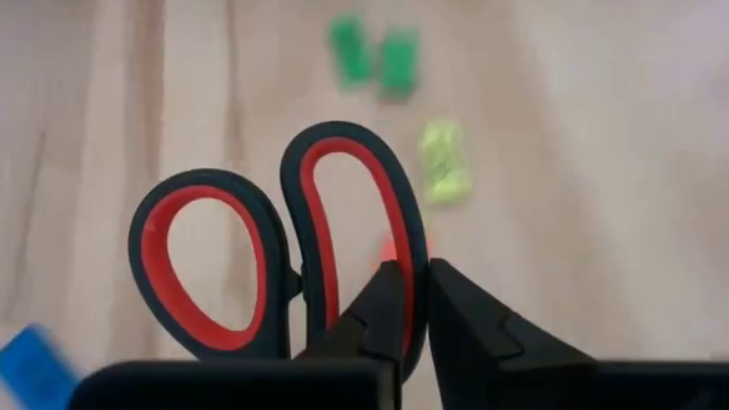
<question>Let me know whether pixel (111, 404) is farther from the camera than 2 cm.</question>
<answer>Yes</answer>
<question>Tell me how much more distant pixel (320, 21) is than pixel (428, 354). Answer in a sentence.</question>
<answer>Seen from the camera, pixel (320, 21) lies further off than pixel (428, 354) by about 8.4 cm.</answer>
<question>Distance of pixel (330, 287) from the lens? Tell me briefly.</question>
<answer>In camera coordinates, pixel (330, 287) has a depth of 9.9 cm.</answer>
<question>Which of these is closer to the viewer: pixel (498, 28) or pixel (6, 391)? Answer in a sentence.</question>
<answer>Between pixel (498, 28) and pixel (6, 391), the lens is nearest to pixel (6, 391).</answer>
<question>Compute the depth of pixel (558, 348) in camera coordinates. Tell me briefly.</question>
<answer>The camera's distance to pixel (558, 348) comes out to 6.0 cm.</answer>
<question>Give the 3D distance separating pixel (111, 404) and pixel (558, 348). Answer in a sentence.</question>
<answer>A string stretched from pixel (111, 404) to pixel (558, 348) would measure 5.7 cm.</answer>
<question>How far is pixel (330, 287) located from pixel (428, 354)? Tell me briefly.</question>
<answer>Going straight from pixel (330, 287) to pixel (428, 354) covers 11.4 cm.</answer>
